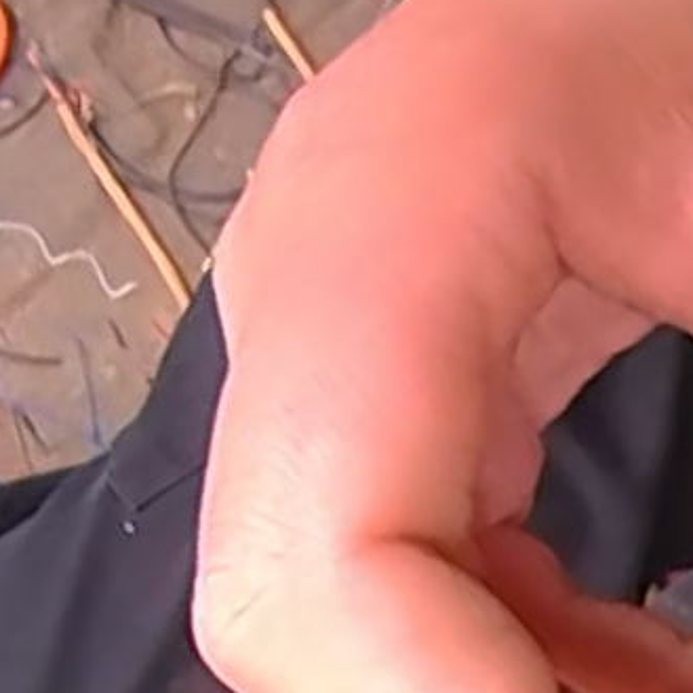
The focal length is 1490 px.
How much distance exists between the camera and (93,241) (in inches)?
30.25

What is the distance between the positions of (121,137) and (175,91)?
40 millimetres

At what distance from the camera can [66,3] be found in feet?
2.661

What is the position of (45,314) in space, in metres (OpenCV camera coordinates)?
(-0.154, -0.016, 0.756)

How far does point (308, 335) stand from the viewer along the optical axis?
117 millimetres

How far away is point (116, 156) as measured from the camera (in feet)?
2.576

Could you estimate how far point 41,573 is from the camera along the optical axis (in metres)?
0.437

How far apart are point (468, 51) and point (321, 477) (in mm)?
41

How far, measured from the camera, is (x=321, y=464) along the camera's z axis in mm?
111

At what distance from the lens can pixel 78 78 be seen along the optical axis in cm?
79.9

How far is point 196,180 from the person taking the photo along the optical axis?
0.781 metres

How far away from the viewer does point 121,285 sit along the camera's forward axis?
763 millimetres

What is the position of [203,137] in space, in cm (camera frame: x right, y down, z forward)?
(-7.6, -11.0, 78.8)

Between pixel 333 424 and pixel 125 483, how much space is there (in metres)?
0.335

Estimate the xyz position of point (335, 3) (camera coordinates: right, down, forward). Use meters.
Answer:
(-0.006, -0.190, 0.830)
